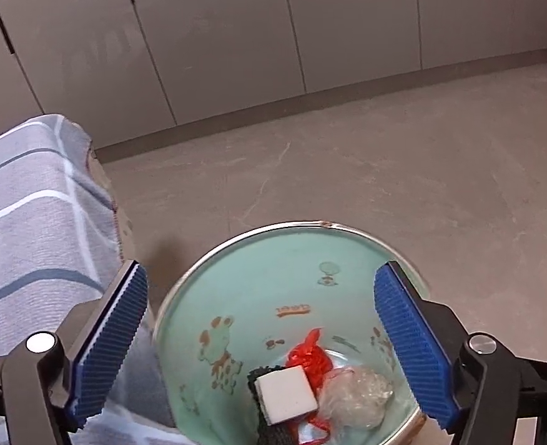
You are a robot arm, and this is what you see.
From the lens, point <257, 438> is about 39.8 cm away.
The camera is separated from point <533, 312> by 60.1 cm.
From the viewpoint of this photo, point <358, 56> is 108.9 cm away.
